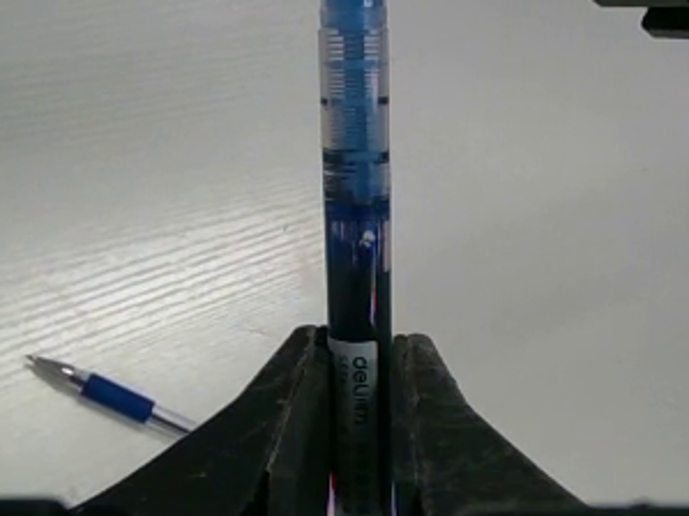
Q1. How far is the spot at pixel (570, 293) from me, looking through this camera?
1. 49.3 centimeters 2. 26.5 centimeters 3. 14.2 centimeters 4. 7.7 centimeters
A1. 1

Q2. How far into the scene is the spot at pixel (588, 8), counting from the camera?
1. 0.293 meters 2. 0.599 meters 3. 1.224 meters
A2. 2

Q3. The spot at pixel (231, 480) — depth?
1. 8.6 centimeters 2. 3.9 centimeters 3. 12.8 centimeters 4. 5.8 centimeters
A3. 1

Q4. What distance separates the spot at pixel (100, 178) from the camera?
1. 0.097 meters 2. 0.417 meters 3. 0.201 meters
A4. 2

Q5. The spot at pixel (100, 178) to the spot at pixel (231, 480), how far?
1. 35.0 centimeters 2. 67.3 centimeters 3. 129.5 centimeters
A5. 1

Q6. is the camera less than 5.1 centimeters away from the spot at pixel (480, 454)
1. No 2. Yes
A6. 1

